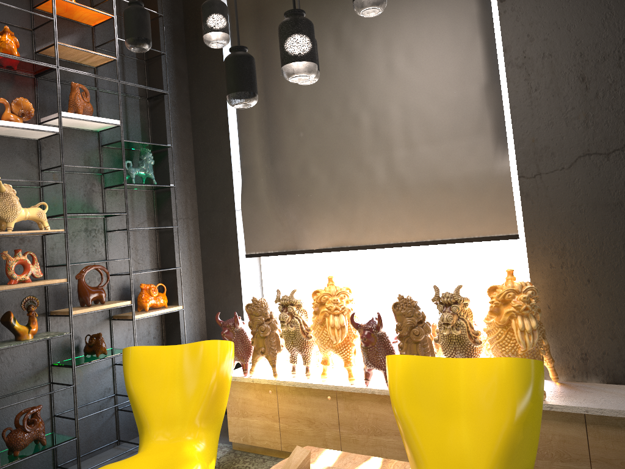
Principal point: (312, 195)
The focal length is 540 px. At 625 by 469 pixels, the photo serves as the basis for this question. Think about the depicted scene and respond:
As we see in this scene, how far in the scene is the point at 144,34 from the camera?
2547mm

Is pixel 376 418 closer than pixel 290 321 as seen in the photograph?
Yes

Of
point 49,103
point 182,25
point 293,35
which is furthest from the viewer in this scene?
point 182,25

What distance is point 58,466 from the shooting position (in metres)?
3.63

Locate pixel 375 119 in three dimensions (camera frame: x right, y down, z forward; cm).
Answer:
(45, -54, 384)

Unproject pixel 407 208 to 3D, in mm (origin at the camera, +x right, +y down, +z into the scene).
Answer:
(649, 90, 3694)

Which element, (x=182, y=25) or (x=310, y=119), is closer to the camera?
(x=310, y=119)

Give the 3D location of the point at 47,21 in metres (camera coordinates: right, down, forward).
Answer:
(-1.85, -1.21, 3.76)

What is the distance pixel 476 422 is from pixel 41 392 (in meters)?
2.91

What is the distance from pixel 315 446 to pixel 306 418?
17 centimetres

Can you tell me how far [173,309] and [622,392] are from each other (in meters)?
3.11

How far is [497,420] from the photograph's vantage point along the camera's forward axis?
2071 mm

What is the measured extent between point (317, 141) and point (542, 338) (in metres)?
2.11

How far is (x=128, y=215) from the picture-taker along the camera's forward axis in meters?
4.05

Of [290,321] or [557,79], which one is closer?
[557,79]

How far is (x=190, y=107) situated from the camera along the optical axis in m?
4.85

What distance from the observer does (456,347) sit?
2.88 metres

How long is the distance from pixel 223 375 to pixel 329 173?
1.66 metres

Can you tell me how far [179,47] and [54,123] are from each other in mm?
1413

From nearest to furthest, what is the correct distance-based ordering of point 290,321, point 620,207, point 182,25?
1. point 620,207
2. point 290,321
3. point 182,25

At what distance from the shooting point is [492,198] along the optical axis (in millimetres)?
3382

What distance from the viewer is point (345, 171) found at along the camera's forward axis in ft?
13.0

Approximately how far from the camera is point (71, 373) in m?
3.81
